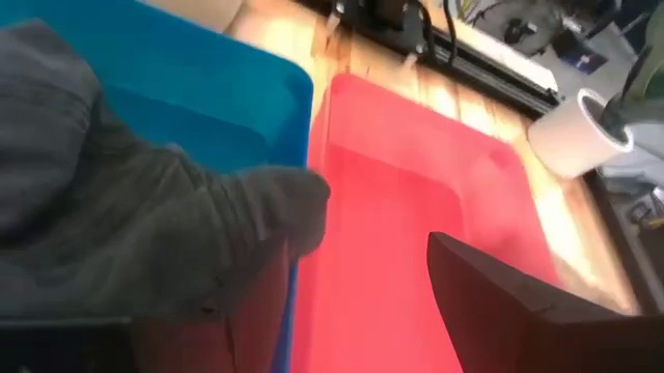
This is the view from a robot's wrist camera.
In the photo, the red tray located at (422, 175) is found to the right of the gripper.
Only counting the approach direction, the red tray is forward of the fingertip plane by 21.7 cm.
